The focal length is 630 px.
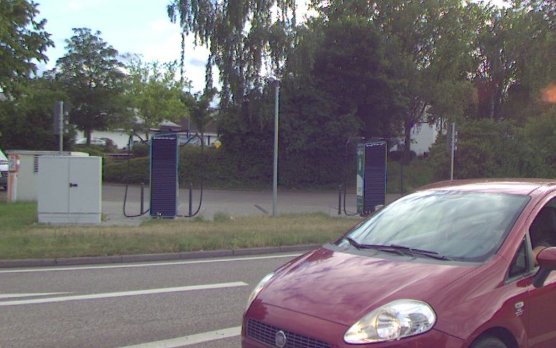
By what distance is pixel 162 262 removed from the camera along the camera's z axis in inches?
404

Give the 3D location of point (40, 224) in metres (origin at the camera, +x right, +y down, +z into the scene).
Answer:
(-5.36, 1.09, 14.29)

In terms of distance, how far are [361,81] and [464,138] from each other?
13.0 metres

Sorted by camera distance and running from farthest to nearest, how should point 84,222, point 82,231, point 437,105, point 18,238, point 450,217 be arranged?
1. point 437,105
2. point 84,222
3. point 82,231
4. point 18,238
5. point 450,217

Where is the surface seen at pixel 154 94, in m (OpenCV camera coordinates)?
(-13.90, -8.58, 70.93)

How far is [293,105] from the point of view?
36388 millimetres

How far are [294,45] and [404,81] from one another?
23.8 ft

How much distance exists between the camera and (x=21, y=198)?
21.2 metres

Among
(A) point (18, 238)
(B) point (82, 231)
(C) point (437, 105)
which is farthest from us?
(C) point (437, 105)

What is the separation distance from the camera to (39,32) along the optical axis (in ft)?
75.9

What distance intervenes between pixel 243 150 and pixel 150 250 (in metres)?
24.8

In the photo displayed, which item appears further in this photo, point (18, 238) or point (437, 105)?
point (437, 105)

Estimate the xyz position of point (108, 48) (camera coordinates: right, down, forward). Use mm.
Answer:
(-12593, -9037, 47208)

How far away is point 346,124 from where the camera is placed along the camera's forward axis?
3540 cm

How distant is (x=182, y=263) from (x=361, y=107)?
1163 inches

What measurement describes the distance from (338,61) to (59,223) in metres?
24.9

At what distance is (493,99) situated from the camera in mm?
54766

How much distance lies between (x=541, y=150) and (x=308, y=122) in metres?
13.5

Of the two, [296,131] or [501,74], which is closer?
[296,131]

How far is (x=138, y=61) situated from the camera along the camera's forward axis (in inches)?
2872

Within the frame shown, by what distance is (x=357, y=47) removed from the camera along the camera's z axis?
1524 inches

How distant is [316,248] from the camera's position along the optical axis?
15.0ft
